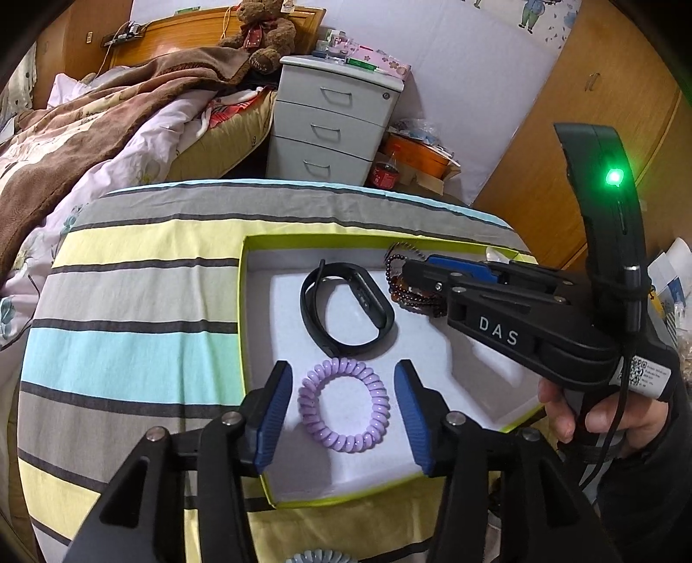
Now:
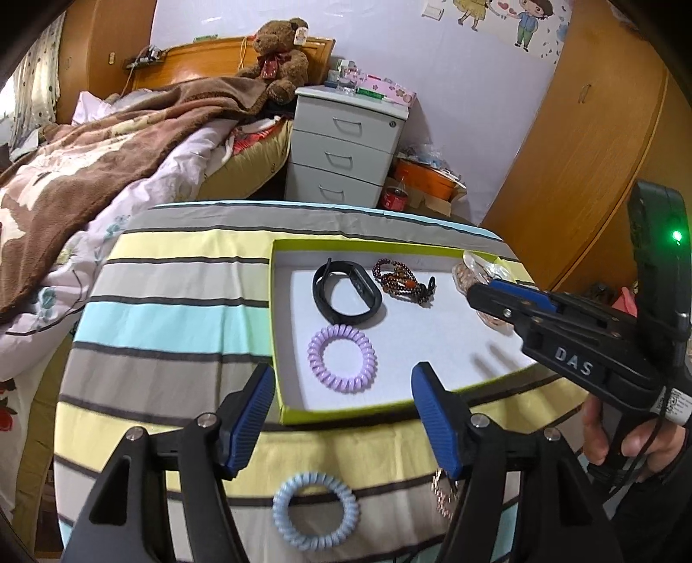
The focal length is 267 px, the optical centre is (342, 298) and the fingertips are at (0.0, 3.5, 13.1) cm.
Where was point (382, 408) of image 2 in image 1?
[402, 480]
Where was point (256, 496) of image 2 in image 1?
out of view
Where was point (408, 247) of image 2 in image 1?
[417, 241]
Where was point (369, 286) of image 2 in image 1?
[377, 299]
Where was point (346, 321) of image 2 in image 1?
[348, 352]
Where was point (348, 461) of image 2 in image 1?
[358, 533]
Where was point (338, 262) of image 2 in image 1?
[334, 264]
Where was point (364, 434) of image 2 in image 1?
[377, 501]
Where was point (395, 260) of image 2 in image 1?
[404, 258]
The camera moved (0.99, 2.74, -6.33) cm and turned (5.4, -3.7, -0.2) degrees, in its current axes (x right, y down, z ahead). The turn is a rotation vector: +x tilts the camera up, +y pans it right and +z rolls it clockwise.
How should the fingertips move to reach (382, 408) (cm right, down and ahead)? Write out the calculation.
In image 1: (402, 480)
Lens distortion: too large to triangulate
Depth ≈ 15.9 cm
Right of the camera ≈ 2.6 cm
Down from the camera ≈ 7.1 cm
From the fingertips = (right, down, depth) - fingertips = (2.6, 7.1, 15.9) - (0.0, 3.5, 13.1) = (2.6, 3.6, 2.8) cm
Would closing now pinch that exact spot? no
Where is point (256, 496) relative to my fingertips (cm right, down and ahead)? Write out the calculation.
In image 1: out of view, so can't triangulate
Depth ≈ 12.4 cm
Right of the camera ≈ -5.3 cm
Down from the camera ≈ 12.2 cm
From the fingertips = (right, down, depth) - fingertips = (-5.3, 12.2, 12.4) - (0.0, 3.5, 13.1) = (-5.3, 8.7, -0.7) cm
Would closing now pinch that exact spot? no
